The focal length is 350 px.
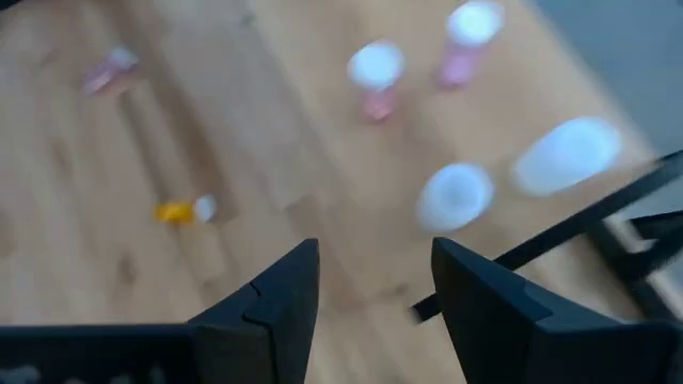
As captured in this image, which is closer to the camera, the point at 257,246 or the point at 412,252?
the point at 412,252

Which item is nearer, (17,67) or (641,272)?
(641,272)

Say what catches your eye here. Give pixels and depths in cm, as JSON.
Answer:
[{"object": "white bottles", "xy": [456, 194], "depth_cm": 17.8}]

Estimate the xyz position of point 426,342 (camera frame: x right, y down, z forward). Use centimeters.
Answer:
(8.2, 16.0, 36.5)

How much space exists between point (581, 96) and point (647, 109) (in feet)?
4.388

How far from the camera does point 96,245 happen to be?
0.413 m

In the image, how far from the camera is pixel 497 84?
0.259 m

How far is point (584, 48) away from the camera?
4.235 feet

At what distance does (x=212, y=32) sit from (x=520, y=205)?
0.440 meters

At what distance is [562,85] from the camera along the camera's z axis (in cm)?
25.4

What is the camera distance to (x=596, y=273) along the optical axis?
359 mm

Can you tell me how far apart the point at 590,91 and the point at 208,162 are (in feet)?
1.290

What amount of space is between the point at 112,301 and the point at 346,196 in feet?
0.977

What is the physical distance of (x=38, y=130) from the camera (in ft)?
1.486

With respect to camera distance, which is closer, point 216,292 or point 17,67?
point 216,292

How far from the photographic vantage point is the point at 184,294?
393 millimetres

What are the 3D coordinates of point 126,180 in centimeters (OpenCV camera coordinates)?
(-27.8, -1.5, 42.8)

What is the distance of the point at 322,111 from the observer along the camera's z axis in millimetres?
266
